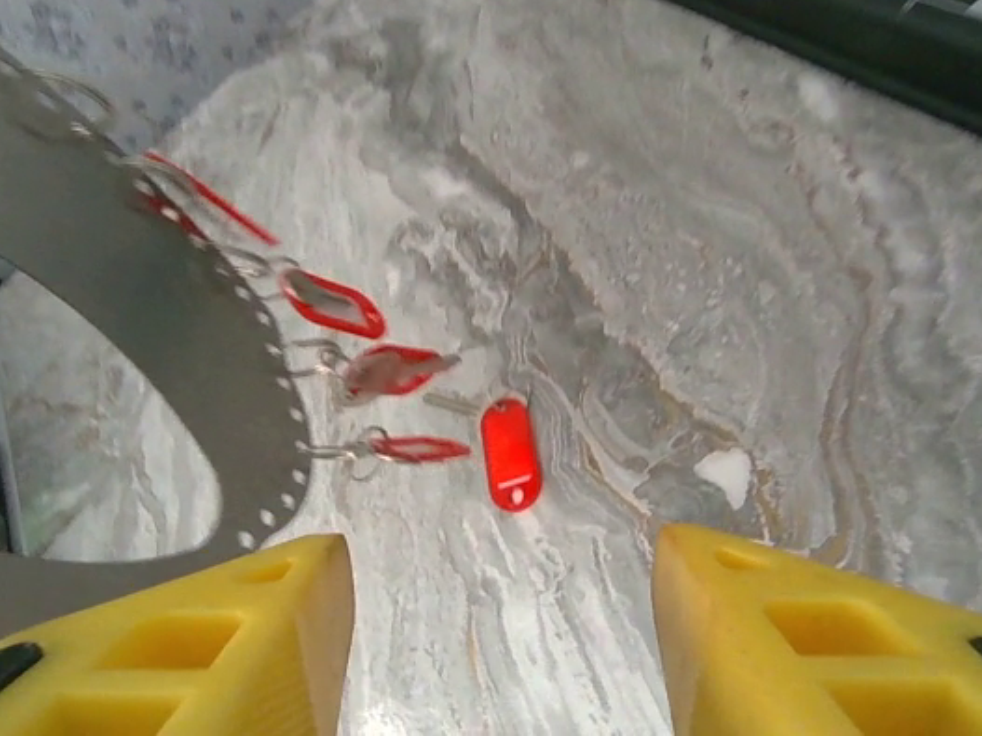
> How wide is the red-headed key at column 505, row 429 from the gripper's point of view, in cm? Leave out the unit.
2.2
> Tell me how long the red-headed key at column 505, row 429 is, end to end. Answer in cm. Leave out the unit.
4.9
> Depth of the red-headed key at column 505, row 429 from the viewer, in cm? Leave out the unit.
30.2
